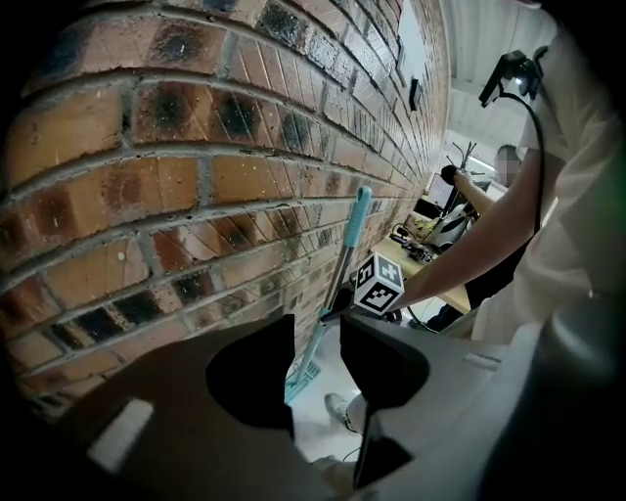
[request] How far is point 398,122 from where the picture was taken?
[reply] 12.7 inches.
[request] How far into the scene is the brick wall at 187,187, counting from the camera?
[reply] 3.9 inches.
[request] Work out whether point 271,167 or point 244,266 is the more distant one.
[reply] Point 244,266.
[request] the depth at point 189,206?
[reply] 4.3 inches.
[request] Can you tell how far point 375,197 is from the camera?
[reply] 17.9 inches.
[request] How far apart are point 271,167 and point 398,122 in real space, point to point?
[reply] 17.2 inches.
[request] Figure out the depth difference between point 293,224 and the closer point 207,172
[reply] 4.9 inches.
